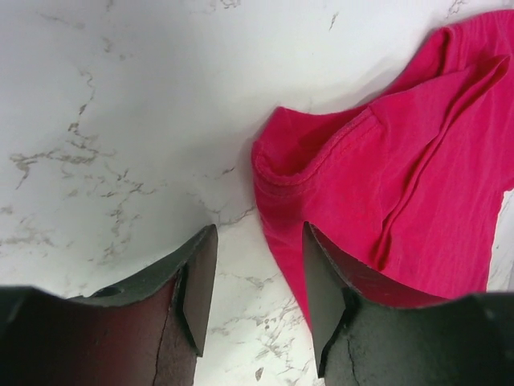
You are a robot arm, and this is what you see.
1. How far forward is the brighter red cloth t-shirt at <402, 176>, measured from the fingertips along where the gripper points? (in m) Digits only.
0.073
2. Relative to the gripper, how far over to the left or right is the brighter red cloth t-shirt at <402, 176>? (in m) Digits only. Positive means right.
0.103
